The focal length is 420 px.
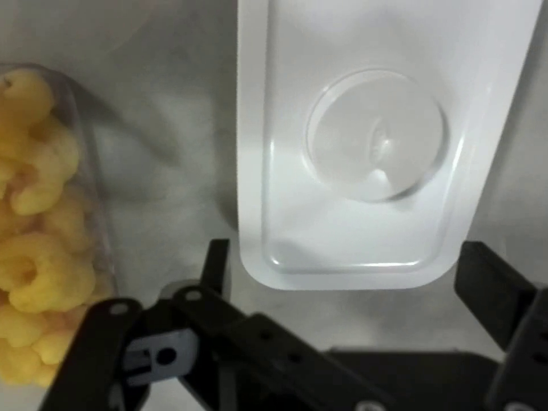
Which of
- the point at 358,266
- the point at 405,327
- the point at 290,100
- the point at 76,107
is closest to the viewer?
the point at 290,100

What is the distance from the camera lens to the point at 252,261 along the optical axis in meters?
0.215

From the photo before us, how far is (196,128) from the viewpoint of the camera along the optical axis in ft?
0.660

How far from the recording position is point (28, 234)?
0.187 metres

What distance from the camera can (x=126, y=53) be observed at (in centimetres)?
18.3

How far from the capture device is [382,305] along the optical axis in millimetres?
257

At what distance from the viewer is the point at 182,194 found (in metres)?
0.219

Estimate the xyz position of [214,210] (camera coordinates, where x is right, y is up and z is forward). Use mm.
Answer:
(-32, -3, 224)

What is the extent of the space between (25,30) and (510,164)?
0.233 meters

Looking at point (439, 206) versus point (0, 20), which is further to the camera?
point (439, 206)

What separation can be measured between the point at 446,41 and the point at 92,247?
0.191 metres

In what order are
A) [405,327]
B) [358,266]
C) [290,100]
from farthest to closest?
1. [405,327]
2. [358,266]
3. [290,100]

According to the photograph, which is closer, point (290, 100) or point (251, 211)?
point (290, 100)

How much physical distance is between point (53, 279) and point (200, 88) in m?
0.111

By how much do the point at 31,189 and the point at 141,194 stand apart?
0.184 ft

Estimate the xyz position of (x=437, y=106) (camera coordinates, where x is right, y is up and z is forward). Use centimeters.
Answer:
(6.9, 4.2, 17.9)

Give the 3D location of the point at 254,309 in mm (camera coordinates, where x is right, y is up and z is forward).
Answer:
(-12, -64, 258)

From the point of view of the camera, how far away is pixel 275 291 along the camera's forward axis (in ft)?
0.822

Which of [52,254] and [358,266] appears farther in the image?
[358,266]

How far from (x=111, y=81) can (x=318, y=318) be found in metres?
0.177

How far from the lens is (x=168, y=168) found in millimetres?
211

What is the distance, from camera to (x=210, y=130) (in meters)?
0.202

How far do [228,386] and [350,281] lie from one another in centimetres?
14.5
